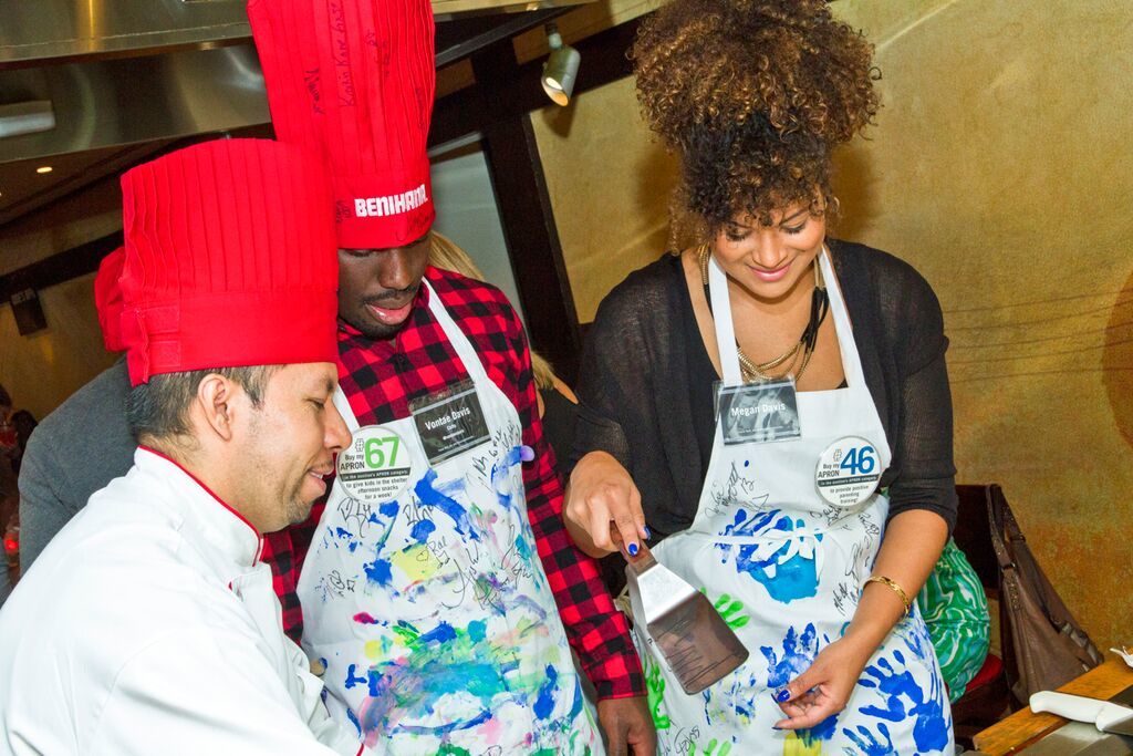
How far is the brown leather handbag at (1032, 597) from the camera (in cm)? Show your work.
Edges: (988, 490), (1097, 666)
Real size: about 37.2 cm
Apparent size = sqrt((1097 - 988)^2 + (666 - 490)^2) = 207 px
Focal length: about 1060 px
Distance = focal length * real size / apparent size = 1060 * 37.2 / 207 = 190.5 cm
